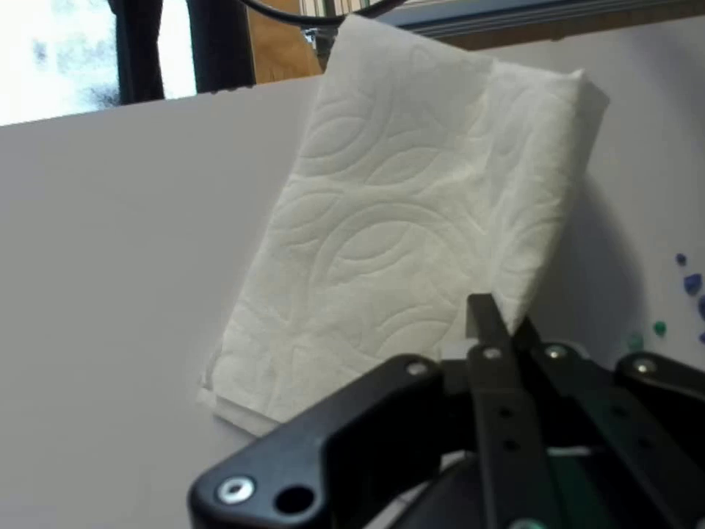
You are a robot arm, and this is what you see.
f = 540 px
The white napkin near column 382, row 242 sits 17 cm from the camera.
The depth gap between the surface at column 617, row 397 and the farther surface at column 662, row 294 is 7 cm.
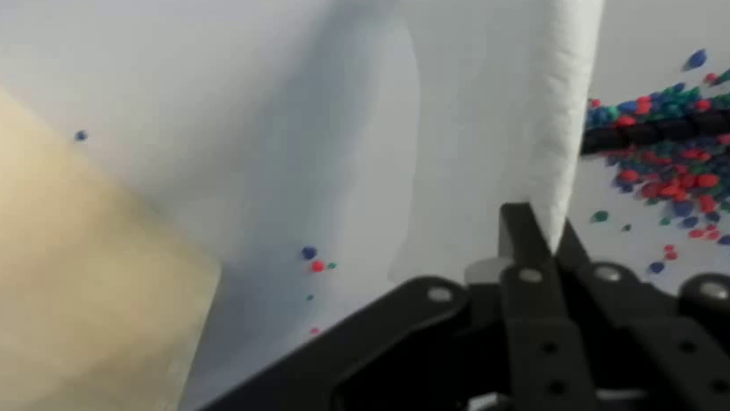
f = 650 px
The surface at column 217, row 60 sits 27 cm from the camera.
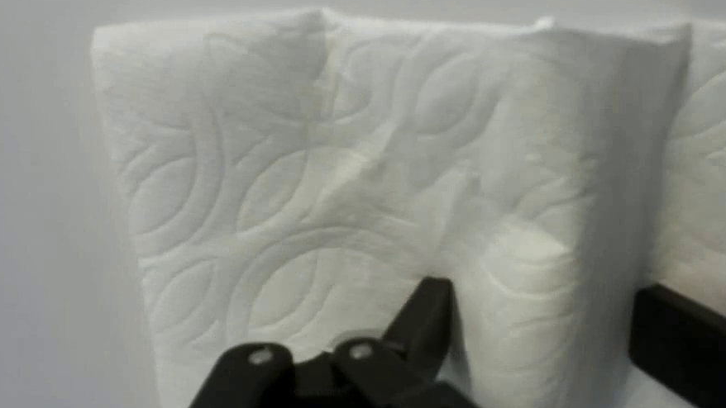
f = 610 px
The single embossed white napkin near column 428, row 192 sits 14 cm from the camera.
